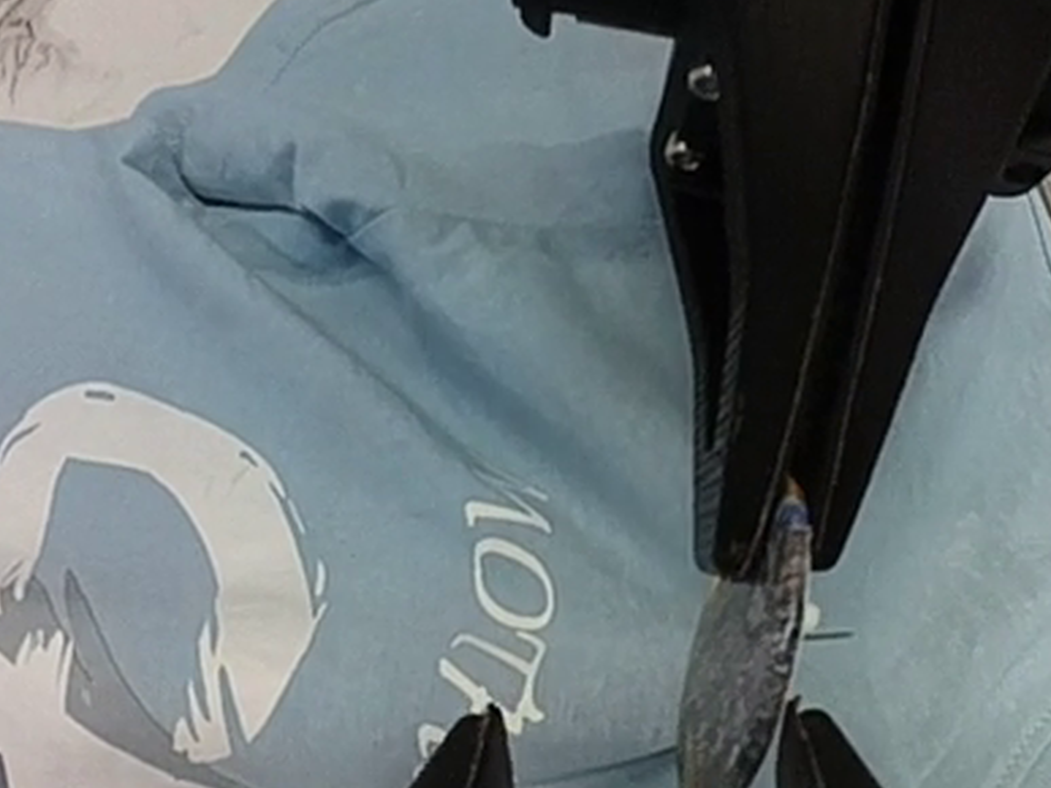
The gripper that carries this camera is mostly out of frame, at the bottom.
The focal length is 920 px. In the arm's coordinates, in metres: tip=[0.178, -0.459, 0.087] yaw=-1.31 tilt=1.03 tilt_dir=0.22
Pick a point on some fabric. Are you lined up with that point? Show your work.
Fabric: pixel (224, 438)
Spot straight below the gripper: (621, 785)
Gap right in the image ≈ -0.086 m
Gap up in the image ≈ 0.068 m
Image right, in the arm's axes = (cos(yaw), sin(yaw)) = (cos(-1.31), sin(-1.31)) = (0.258, -0.966)
Image up, in the arm's axes = (-sin(yaw), cos(yaw)) = (0.966, 0.258)
Move = gap right * image right + gap up * image up = -0.086 * (0.258, -0.966) + 0.068 * (0.966, 0.258) = (0.043, 0.101) m
Goal = tip + move = (0.178, -0.459) + (0.043, 0.101) = (0.221, -0.358) m
Length of the move = sqrt(0.043^2 + 0.101^2) = 0.110 m
Lined up (within 0.02 m)? 0.110 >= 0.02, so no
